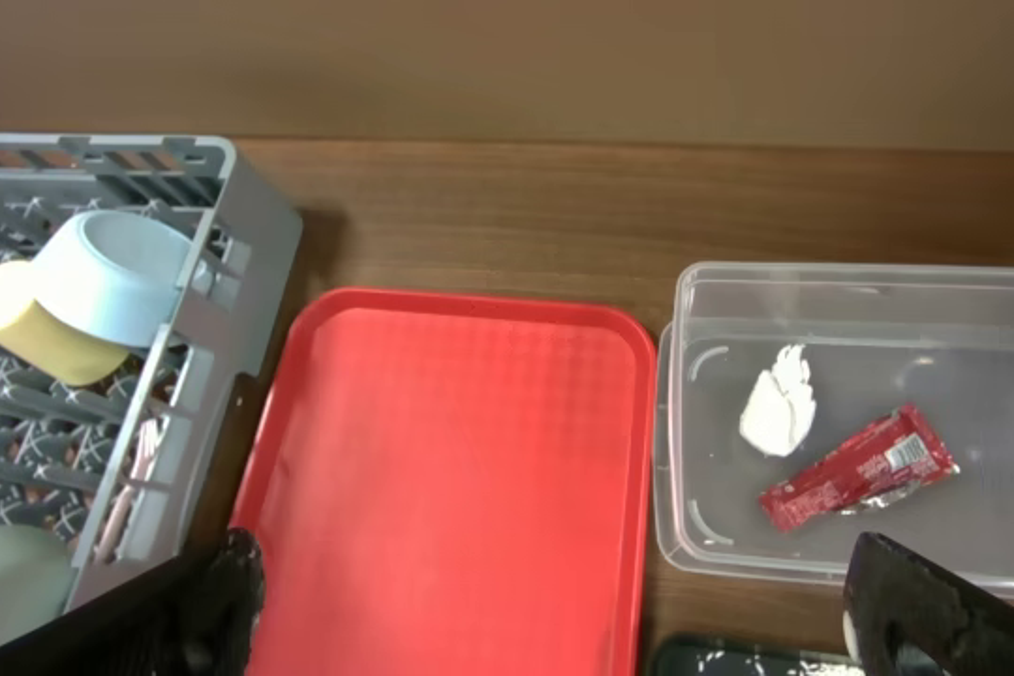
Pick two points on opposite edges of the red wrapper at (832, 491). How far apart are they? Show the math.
Physical size ≈ 13.0 cm
Edges: (776, 523), (935, 435)
Size in pixels = √((935 − 776)² + (523 − 435)²) = 182 px
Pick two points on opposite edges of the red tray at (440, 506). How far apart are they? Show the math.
Physical size ≈ 30.0 cm
Edges: (245, 478), (646, 500)
Size in pixels = √((646 − 245)² + (500 − 478)²) = 402 px
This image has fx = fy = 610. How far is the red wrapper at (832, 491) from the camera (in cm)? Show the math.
Distance = focal length × physical size ÷ size in pixels = 610 × 13.0 ÷ 182 = 43.6 cm
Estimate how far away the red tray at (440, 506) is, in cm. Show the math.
Distance = focal length × physical size ÷ size in pixels = 610 × 30.0 ÷ 402 = 45.5 cm
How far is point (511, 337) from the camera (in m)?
0.496
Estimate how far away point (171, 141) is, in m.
0.483
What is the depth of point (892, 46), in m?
0.441
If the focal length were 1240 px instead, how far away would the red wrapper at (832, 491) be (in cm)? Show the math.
Distance = focal length × physical size ÷ size in pixels = 1240 × 13.0 ÷ 182 = 88.6 cm
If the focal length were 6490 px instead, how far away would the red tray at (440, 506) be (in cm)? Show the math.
Distance = focal length × physical size ÷ size in pixels = 6490 × 30.0 ÷ 402 = 484.3 cm
